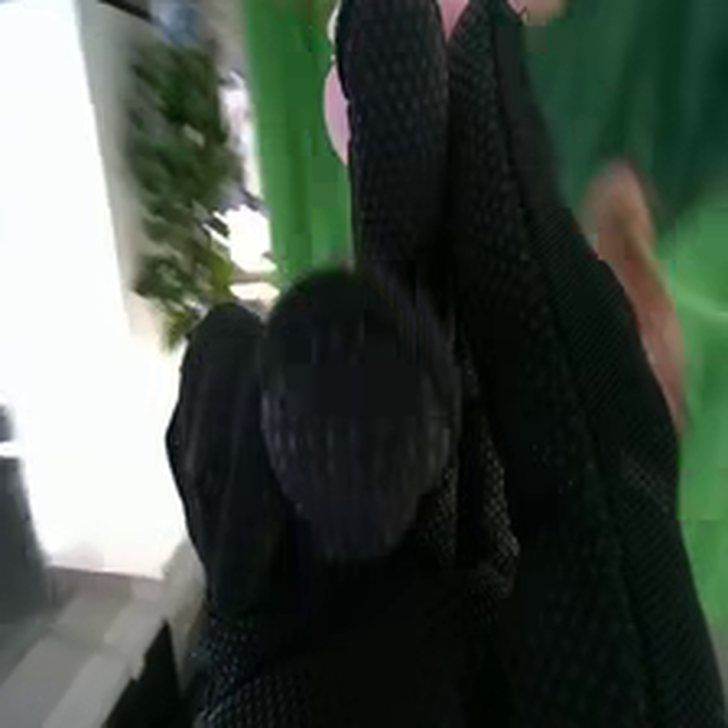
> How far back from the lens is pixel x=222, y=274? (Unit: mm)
About 3072 mm.
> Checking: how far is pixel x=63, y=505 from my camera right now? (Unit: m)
About 2.977 m.
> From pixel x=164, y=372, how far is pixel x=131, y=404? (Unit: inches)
About 11.2 in.
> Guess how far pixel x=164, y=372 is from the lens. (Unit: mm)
About 2885 mm.
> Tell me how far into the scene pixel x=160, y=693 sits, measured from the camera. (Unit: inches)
About 102.8 in.
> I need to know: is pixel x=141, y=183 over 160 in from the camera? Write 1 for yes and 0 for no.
0
